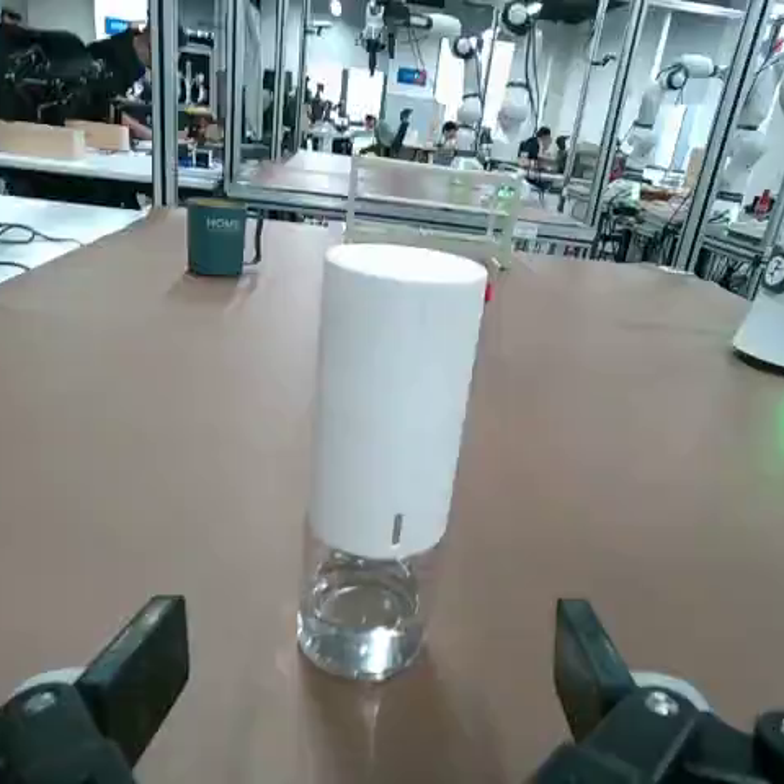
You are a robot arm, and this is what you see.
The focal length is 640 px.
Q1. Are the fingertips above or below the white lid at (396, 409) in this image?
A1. The fingertips appear below the white lid at (396, 409) in the image.

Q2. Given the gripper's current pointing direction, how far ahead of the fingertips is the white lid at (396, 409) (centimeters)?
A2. The approach-axis offset between the TCP and the white lid at (396, 409) is 8.3 centimetres.

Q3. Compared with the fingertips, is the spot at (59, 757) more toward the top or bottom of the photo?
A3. The spot at (59, 757) is nearer the bottom of the photo than the fingertips.

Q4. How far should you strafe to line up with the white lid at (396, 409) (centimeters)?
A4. To line the gripper up with the white lid at (396, 409), it needs to move 0.2 centimetres right.

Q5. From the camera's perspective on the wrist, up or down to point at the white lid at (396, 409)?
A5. The gripper, to aim squarely at the white lid at (396, 409), must move in the image up.

